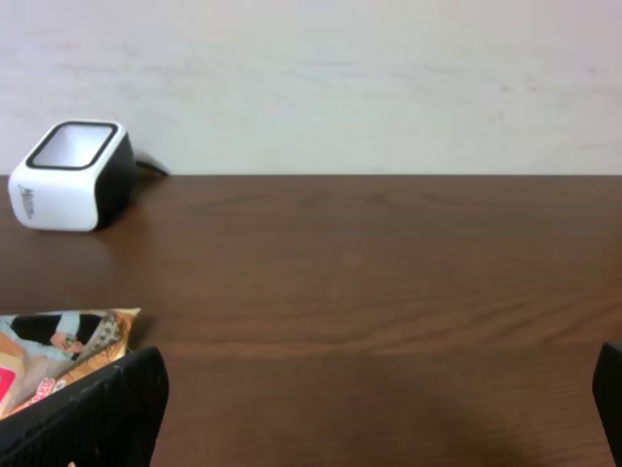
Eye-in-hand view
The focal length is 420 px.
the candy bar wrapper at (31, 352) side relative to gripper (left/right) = left
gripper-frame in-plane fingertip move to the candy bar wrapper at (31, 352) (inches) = left: 8.3, down: 4.0
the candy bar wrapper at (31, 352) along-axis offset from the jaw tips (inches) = 5.0
